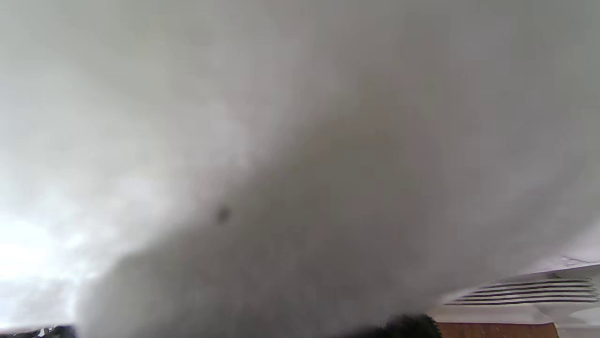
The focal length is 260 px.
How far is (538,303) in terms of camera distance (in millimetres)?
358

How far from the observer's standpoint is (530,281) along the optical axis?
371mm

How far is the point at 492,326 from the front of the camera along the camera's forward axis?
38.9 cm

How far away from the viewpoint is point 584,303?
0.33 m

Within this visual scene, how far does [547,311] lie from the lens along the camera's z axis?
13.77 inches
